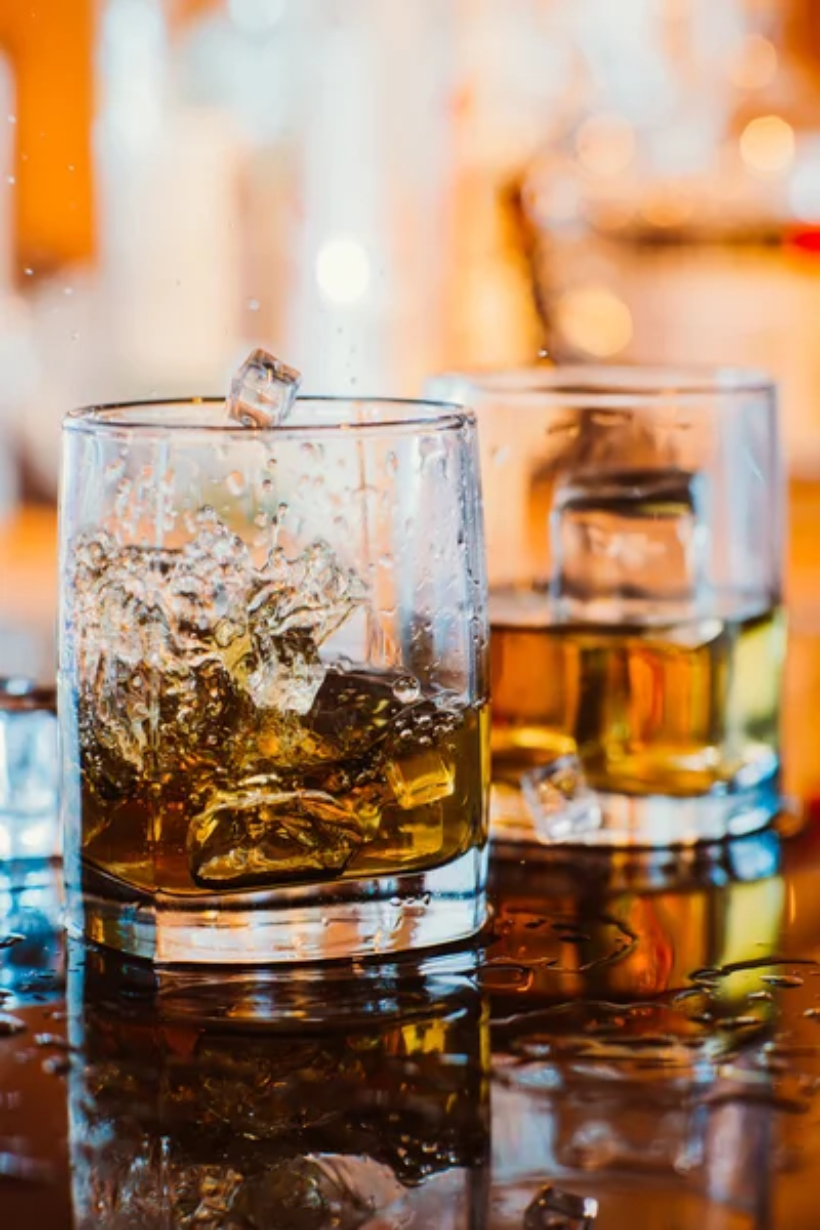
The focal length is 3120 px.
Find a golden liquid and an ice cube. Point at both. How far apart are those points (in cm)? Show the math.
Golden liquid: at (294, 792), depth ≈ 60.2 cm
Ice cube: at (271, 837), depth ≈ 59.8 cm
Difference across the image ≈ 0.9 cm
Depth difference = 60.2 - 59.8 = 0.4 cm
Distance = sqrt(difference across the image^2 + depth difference^2) = sqrt(0.9^2 + 0.4^2) = 1.0 cm
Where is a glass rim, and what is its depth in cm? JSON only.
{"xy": [171, 423], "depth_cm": 63.5}
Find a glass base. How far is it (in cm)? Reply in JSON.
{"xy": [283, 917], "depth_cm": 60.5}
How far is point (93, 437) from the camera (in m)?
0.615
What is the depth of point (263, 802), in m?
0.600
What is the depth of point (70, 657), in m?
0.622
